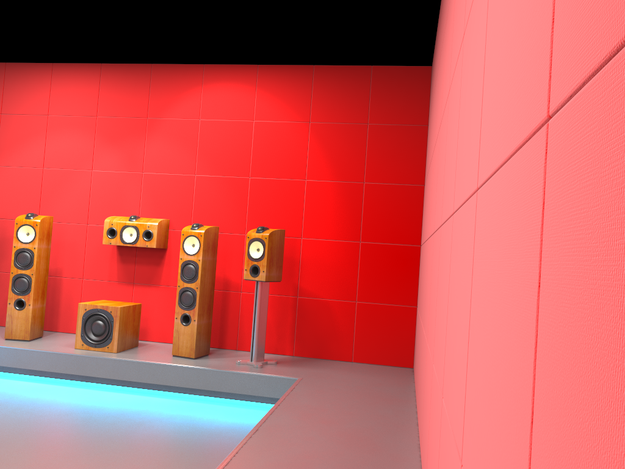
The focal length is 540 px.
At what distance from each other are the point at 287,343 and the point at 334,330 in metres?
0.41

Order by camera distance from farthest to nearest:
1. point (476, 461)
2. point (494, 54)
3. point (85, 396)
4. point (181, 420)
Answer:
point (85, 396)
point (181, 420)
point (494, 54)
point (476, 461)

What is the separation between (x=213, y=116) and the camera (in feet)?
15.8

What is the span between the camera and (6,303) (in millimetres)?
5056

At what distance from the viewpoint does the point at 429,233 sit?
2.98 metres

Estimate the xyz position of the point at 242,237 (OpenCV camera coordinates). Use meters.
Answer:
(-0.61, 0.02, 4.70)

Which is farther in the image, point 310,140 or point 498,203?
point 310,140

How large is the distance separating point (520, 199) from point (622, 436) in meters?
0.35

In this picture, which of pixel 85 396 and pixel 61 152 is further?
pixel 61 152

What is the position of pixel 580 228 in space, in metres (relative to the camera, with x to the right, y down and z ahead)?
(0.19, 0.00, 0.39)

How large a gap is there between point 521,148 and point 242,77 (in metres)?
4.43

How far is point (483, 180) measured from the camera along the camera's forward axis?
0.92 meters

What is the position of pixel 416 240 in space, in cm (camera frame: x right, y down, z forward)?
(86, 5, 445)

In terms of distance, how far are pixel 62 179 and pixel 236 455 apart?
3.69 m

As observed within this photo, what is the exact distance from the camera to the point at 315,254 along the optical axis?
459 centimetres

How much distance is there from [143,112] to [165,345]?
210 centimetres

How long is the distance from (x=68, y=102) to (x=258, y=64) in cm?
184

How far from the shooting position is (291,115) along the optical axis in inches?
184

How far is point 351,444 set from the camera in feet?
8.23

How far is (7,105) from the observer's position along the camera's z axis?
516cm

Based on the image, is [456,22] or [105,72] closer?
[456,22]

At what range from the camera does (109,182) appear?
4.94 meters

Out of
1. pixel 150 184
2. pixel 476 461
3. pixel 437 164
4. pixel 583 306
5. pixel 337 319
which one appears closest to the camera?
pixel 583 306
